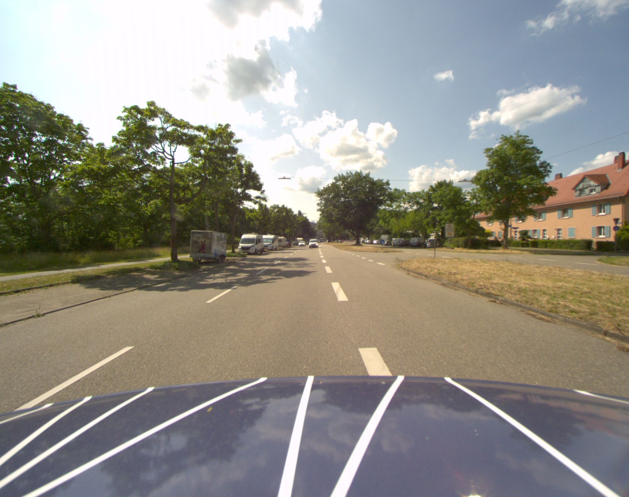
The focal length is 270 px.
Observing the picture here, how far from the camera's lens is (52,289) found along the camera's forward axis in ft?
30.7

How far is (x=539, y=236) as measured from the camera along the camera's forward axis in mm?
43109

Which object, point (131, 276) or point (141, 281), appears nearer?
point (141, 281)

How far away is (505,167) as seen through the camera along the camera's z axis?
99.2 feet

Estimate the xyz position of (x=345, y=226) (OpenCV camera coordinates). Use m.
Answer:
(6.41, -4.77, 56.58)

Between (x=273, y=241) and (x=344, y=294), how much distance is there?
37.0 m

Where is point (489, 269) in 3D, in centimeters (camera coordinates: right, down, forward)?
(857, 103, 1317)

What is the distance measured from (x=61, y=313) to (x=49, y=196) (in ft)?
82.8

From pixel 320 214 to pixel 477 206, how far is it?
37.3 meters

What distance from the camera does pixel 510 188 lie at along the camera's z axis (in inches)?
1159

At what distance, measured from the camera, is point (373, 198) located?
54248 millimetres

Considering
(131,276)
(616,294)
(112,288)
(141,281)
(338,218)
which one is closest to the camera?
(616,294)

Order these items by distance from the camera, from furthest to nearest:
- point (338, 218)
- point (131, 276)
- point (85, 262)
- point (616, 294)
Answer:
point (338, 218) → point (85, 262) → point (131, 276) → point (616, 294)

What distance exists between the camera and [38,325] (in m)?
5.90

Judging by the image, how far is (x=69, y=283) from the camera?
10.2 m

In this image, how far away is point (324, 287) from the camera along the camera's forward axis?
32.8 feet

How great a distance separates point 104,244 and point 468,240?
45984 mm

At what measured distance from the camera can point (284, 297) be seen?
26.3 ft

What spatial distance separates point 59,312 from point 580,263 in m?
29.8

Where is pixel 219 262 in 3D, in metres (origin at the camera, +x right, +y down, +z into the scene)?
(-7.03, 1.00, 19.57)

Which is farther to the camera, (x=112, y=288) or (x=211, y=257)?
(x=211, y=257)

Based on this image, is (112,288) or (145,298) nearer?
(145,298)

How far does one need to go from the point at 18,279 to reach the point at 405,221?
69799 mm
